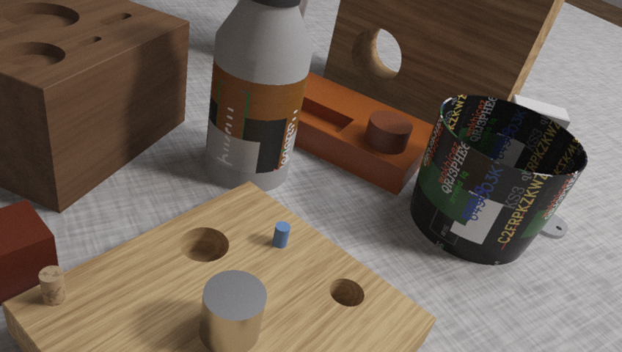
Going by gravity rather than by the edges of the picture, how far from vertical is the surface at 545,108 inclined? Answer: 89 degrees
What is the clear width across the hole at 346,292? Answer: 1.6 cm
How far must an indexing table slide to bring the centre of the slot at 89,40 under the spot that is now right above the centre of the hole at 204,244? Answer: 11.1 cm
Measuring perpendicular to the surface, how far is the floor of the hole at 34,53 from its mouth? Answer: 0.7 cm
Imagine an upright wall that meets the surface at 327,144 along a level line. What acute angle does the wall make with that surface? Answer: 0 degrees
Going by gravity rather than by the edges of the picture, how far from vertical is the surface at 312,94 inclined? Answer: 90 degrees
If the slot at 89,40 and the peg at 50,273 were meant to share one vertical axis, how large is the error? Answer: 12.4 cm
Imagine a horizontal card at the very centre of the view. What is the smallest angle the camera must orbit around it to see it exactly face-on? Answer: 54 degrees
